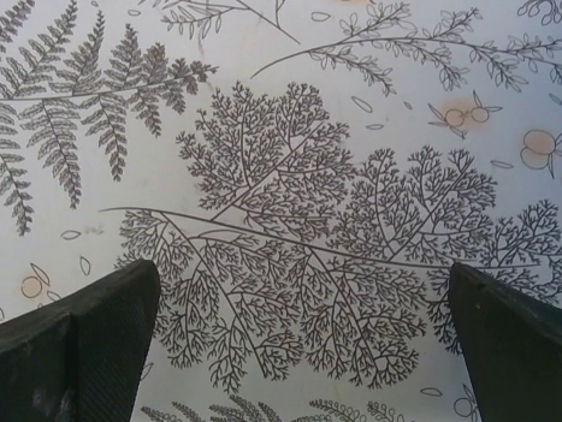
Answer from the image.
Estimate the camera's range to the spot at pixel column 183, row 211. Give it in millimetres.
166 mm.

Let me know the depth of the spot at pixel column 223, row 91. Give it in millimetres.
175 mm.

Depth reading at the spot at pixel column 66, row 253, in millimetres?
166 mm.

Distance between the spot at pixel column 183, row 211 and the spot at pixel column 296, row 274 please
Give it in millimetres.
45 mm.

